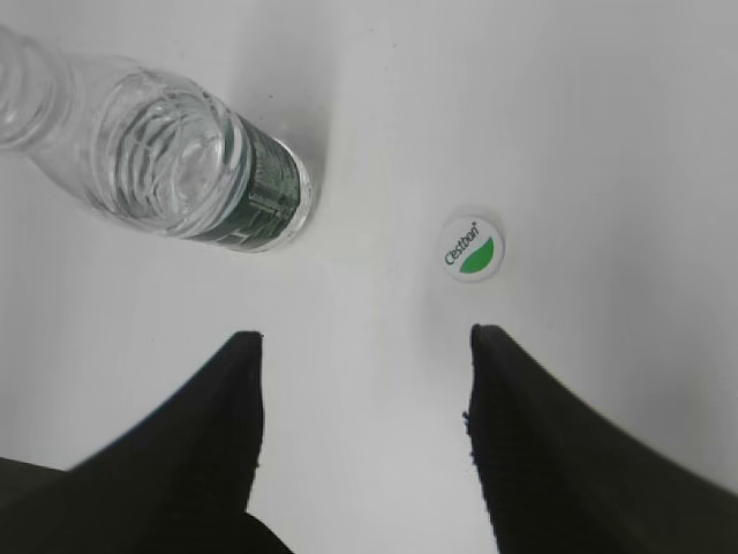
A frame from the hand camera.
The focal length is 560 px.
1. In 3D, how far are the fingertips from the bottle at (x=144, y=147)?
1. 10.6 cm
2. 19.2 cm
1
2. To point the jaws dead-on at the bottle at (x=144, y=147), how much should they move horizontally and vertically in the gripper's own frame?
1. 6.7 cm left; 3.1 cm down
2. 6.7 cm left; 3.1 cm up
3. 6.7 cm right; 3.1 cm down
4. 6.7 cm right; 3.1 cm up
2
